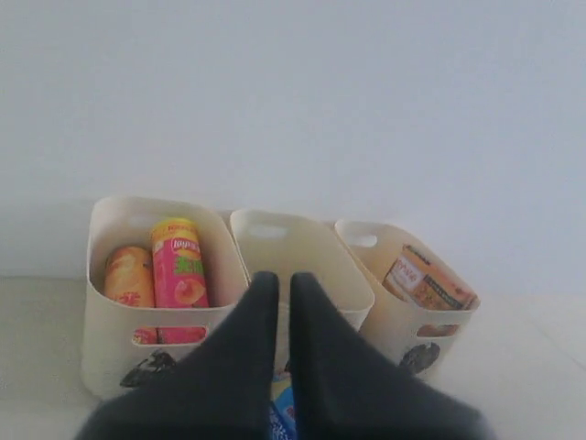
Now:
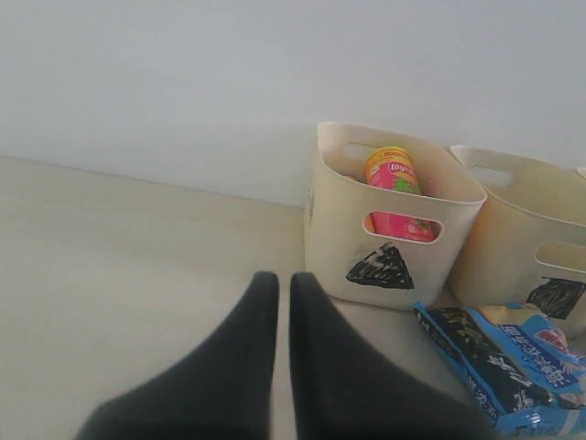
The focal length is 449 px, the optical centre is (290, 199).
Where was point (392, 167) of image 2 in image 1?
[175, 244]
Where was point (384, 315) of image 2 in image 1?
hidden
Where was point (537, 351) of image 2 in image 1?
[283, 429]
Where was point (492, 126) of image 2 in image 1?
[266, 192]
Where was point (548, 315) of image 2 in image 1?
hidden
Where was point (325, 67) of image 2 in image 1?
[98, 148]
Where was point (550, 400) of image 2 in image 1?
out of view
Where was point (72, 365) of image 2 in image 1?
out of view
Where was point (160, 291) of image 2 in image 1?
out of view
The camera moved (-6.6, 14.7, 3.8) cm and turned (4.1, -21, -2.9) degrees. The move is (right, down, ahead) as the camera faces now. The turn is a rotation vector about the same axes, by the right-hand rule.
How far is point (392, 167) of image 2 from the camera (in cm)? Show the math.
In image 1: (175, 244)
Lens distortion: small
Without the rotation = (175, 244) rotated by (-4.1, 21, 2.9) degrees = (339, 274)
Shift in y = 274 − 167 = 107 px
Pixels from centre = 274 − 199 = 75 px
Depth = (focal length × move down − pixels from centre × move ahead) / shift = (449 × 14.7 − 75 × 3.8) / 107 = (6600.3 − 285) / 107 = 6315.3 / 107 = 59.0 cm
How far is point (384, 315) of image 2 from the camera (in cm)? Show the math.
In image 1: hidden, so can't triangulate
Estimated depth ≈ 47.4 cm
